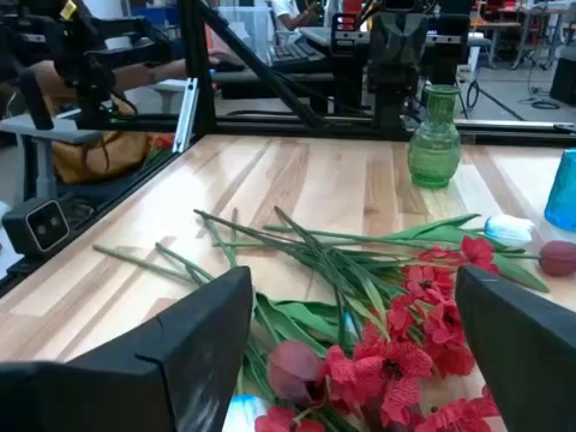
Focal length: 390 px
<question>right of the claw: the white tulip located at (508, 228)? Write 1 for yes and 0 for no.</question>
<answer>1</answer>
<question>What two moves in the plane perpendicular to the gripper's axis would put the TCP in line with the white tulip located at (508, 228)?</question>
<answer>17.9 cm right, 9.0 cm down</answer>
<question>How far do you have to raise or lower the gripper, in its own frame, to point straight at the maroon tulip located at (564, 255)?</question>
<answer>10.3 cm down</answer>
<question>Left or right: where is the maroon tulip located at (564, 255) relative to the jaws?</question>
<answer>right</answer>
